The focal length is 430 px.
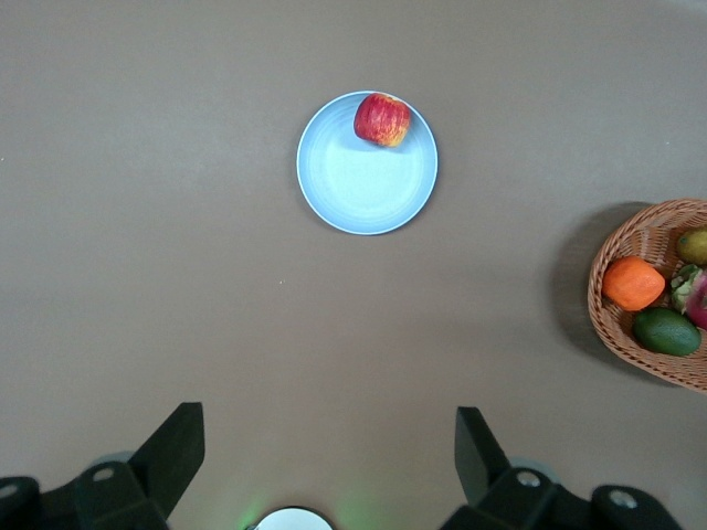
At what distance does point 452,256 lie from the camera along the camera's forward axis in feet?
2.129

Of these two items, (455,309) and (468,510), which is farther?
(455,309)

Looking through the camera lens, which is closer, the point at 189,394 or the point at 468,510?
the point at 468,510

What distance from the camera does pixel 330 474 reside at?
714 millimetres

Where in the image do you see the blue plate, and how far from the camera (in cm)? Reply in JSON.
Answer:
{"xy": [356, 183], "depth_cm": 62.5}

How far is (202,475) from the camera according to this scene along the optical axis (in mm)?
718

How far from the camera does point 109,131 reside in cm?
62.5

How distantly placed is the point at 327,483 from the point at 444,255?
42.8cm

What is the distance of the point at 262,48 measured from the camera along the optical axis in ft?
1.977

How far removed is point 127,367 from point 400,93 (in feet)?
1.971

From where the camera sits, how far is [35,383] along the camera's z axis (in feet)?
2.274

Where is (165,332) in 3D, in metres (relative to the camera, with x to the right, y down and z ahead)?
(-0.304, 0.100, 0.676)

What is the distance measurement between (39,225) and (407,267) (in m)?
0.566

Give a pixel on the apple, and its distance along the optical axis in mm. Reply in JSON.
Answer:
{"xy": [381, 120], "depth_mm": 545}

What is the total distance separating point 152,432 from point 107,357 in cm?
14.5

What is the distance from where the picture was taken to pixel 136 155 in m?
0.630

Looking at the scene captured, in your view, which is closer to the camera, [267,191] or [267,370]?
[267,191]

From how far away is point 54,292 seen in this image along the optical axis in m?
0.667

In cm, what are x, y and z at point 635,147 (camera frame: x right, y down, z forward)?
(40.6, -17.8, 61.8)
